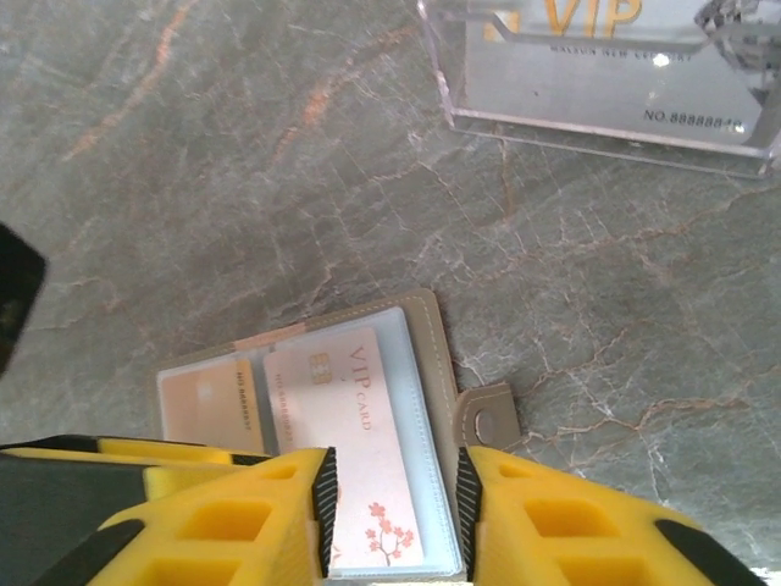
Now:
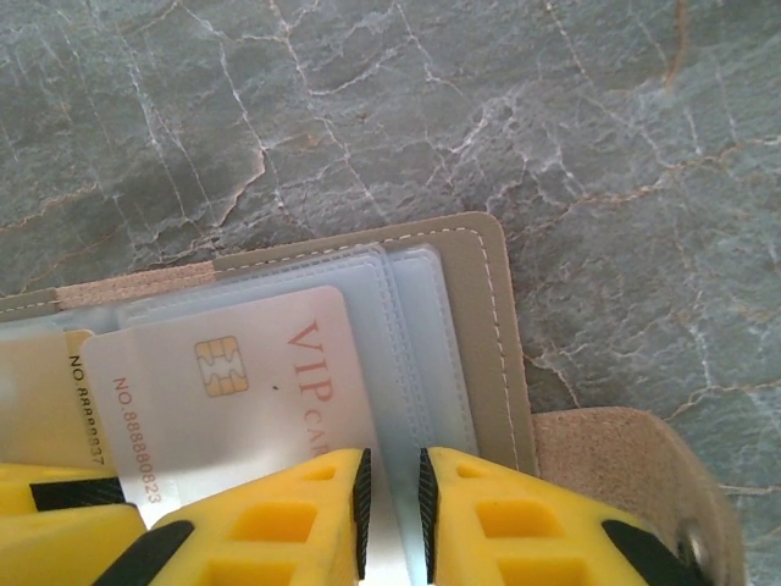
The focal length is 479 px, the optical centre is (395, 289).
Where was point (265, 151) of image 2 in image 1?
[330, 268]
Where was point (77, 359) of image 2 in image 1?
[241, 374]
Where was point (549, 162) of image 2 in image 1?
[458, 262]
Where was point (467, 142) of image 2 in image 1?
[420, 256]
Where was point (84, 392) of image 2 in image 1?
[243, 391]
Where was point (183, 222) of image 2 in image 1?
[293, 305]
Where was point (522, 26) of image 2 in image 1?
[440, 202]
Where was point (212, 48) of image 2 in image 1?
[308, 223]
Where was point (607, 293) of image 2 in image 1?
[491, 325]
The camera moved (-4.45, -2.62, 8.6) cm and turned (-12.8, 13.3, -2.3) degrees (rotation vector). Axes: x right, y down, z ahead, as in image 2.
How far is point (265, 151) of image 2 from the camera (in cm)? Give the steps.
Match in image 1: (330, 268)
Lens distortion: small
With the camera's turn undone = (330, 268) rotated by (12.8, -13.3, 2.3) degrees = (209, 147)
Parallax in x = 209 - 265 = -56 px
Pixels from centre = 209 - 395 = -186 px
Depth = (focal length * move right - pixels from centre * move ahead) / parallax = (479 * (-4.45) - (-186) * 8.6) / (-56) = (-2131.55 - (-1599.6)) / (-56) = -531.95 / (-56) = 9.5 cm
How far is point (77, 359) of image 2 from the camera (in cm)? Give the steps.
Match in image 1: (241, 374)
Lens distortion: small
With the camera's turn undone = (241, 374) rotated by (12.8, -13.3, 2.3) degrees = (107, 260)
Parallax in y = 260 - 359 = -99 px
Pixels from centre = 260 - 289 = -29 px
Depth = (focal length * move down - pixels from centre * move ahead) / parallax = (479 * (-2.62) - (-29) * 8.6) / (-99) = (-1254.98 - (-249.4)) / (-99) = -1005.58 / (-99) = 10.2 cm
